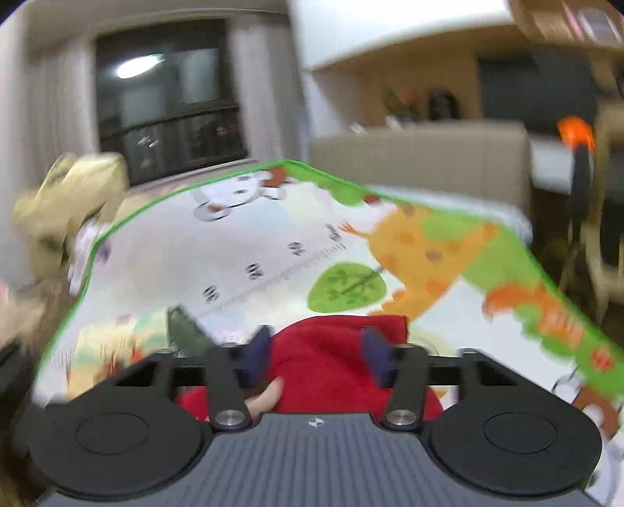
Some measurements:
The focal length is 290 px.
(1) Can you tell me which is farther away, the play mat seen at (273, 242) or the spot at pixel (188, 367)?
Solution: play mat seen at (273, 242)
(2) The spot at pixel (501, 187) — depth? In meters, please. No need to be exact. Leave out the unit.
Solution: 1.00
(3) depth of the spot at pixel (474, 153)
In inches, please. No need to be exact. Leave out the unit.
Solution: 41
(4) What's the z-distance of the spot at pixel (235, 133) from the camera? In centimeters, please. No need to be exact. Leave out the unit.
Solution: 240
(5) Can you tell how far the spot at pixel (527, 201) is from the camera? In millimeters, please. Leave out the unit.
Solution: 954
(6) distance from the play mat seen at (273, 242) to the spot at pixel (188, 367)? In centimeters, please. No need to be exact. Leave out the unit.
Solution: 52
